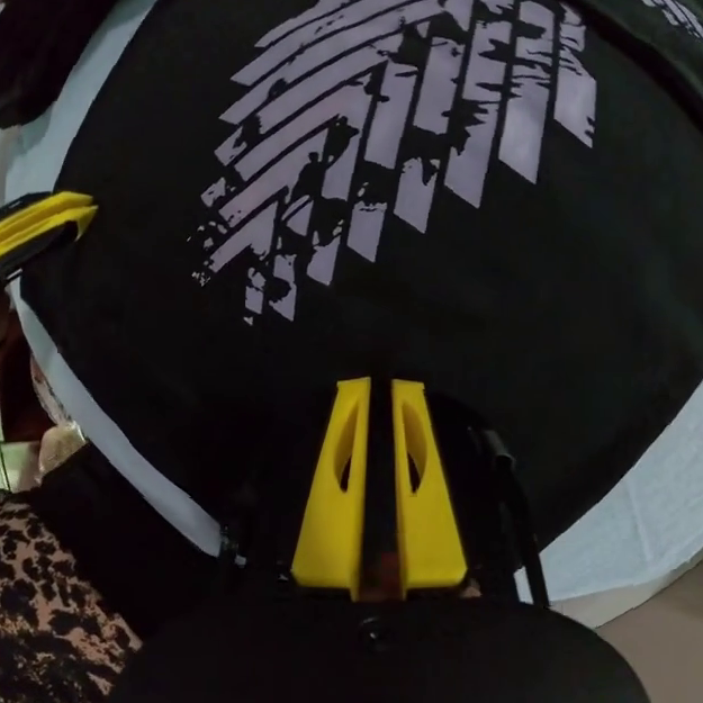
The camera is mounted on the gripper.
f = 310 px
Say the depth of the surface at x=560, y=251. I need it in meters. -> approximately 0.140 meters
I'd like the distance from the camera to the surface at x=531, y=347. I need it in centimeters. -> approximately 15.2 centimeters
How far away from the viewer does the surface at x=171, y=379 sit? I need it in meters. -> approximately 0.223 meters
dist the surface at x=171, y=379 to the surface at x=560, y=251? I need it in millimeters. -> approximately 274 millimeters
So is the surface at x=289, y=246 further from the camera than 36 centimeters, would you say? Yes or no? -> no
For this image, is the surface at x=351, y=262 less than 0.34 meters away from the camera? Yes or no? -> yes
